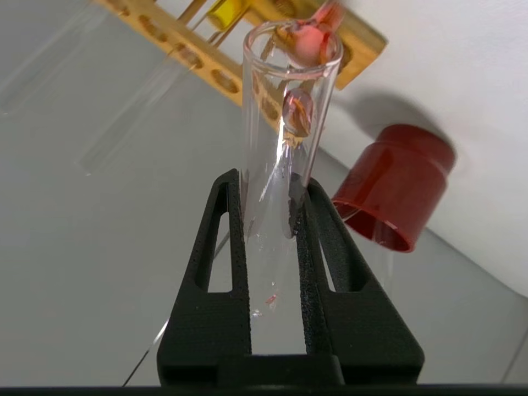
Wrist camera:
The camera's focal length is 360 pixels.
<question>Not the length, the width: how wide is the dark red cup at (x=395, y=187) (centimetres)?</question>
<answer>7.5 cm</answer>
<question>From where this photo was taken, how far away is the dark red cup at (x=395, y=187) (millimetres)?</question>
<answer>285 mm</answer>
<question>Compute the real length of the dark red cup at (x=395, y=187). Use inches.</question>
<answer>4.4 in</answer>
